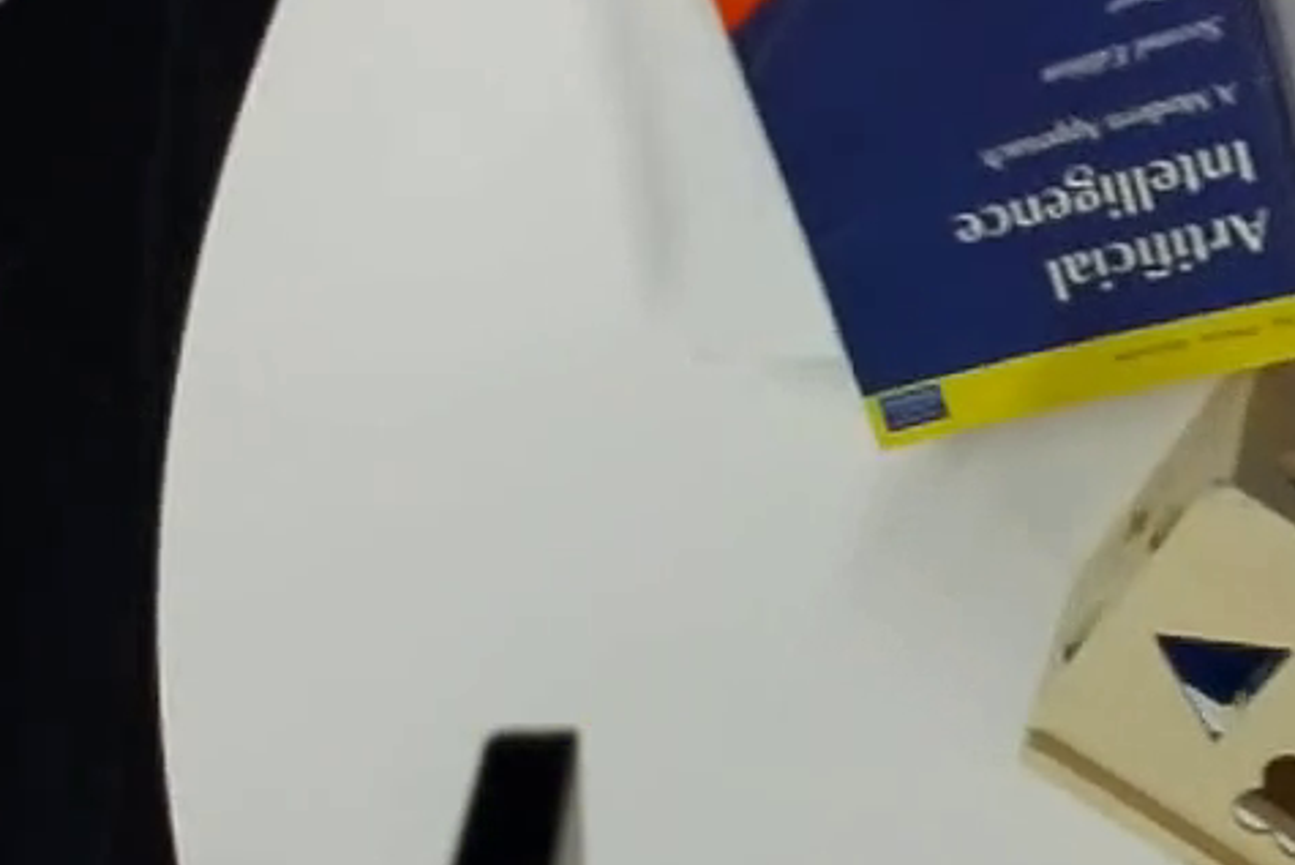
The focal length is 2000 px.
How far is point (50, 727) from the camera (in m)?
2.447
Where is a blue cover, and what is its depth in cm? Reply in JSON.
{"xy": [1007, 55], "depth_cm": 71.7}
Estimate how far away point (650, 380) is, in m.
0.884
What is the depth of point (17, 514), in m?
2.298
